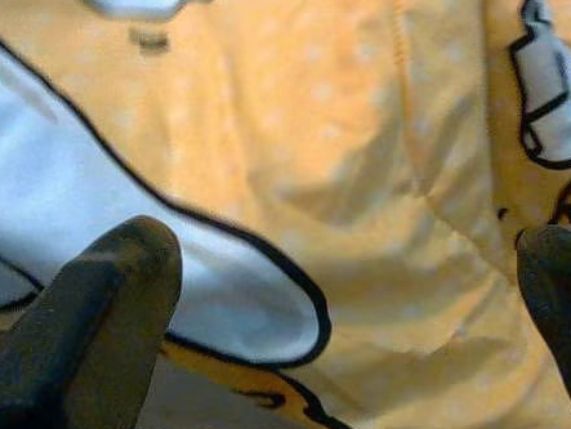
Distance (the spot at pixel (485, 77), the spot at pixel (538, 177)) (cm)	6.4
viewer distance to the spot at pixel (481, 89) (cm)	26.6
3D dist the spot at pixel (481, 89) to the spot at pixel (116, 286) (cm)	24.1
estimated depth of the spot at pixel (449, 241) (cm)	25.8
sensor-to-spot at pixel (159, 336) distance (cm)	9.3
